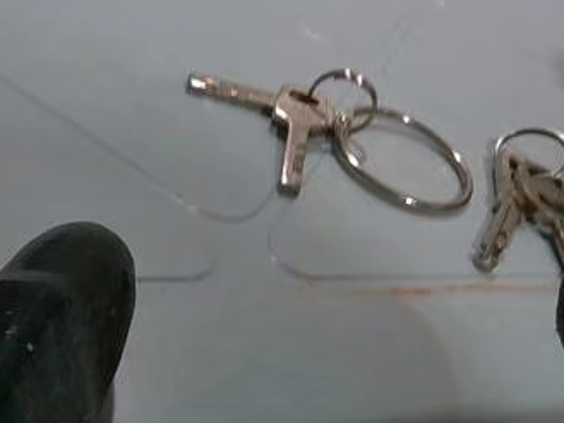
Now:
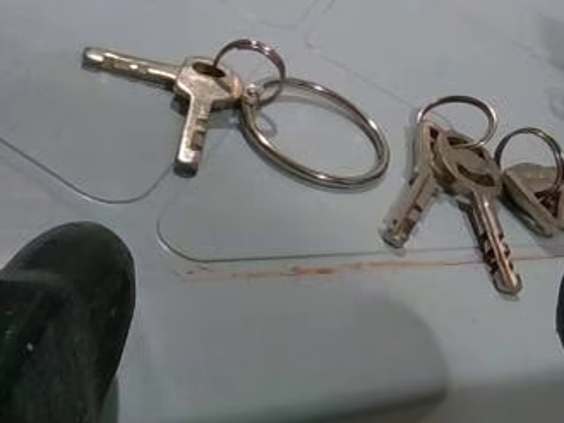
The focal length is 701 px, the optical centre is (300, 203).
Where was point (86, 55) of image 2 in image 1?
[190, 81]
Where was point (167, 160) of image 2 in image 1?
[270, 181]
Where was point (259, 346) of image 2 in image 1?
[371, 360]
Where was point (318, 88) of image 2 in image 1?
[405, 118]
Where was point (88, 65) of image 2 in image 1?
[192, 91]
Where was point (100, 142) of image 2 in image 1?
[210, 164]
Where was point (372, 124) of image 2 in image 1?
[455, 153]
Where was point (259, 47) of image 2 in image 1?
[352, 77]
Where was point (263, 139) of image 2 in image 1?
[355, 164]
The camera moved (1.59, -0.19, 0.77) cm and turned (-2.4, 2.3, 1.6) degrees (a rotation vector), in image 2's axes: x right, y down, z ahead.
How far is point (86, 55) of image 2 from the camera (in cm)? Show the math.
In image 1: (190, 81)
Lens distortion: small
With the camera's turn undone = (190, 81) rotated by (2.4, -2.3, -1.6) degrees = (156, 53)
Shift in x = 156 - 86 = 70 px
Pixels from centre = 156 - 300 = -144 px
Depth = (focal length × move right - pixels from centre × move ahead) / shift = (701 × 1.59 - (-144) × 0.77) / 70 = (1114.59 - (-110.88)) / 70 = 1225.47 / 70 = 17.5 cm
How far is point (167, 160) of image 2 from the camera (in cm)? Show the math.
In image 1: (270, 181)
Lens distortion: small
With the camera's turn undone = (270, 181) rotated by (2.4, -2.3, -1.6) degrees = (241, 153)
Shift in x = 241 - 167 = 74 px
Pixels from centre = 241 - 300 = -59 px
Depth = (focal length × move right - pixels from centre × move ahead) / shift = (701 × 1.59 - (-59) × 0.77) / 74 = (1114.59 - (-45.43)) / 74 = 1160.02 / 74 = 15.7 cm
